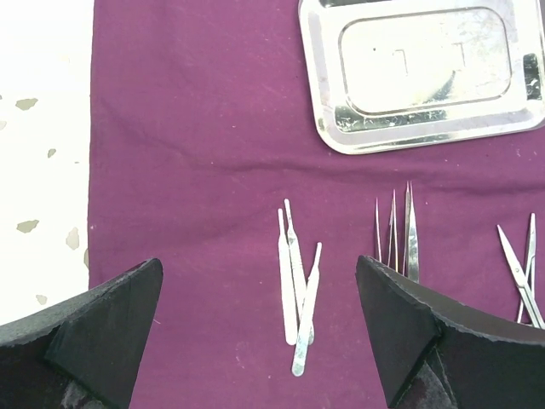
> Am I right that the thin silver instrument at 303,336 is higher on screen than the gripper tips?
no
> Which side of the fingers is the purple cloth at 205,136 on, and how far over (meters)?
left 0.056 metres
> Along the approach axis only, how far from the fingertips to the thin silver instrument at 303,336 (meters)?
0.035 metres
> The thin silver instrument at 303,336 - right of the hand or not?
yes
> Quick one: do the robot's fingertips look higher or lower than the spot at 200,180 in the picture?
lower
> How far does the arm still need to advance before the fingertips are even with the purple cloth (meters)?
0.168 metres
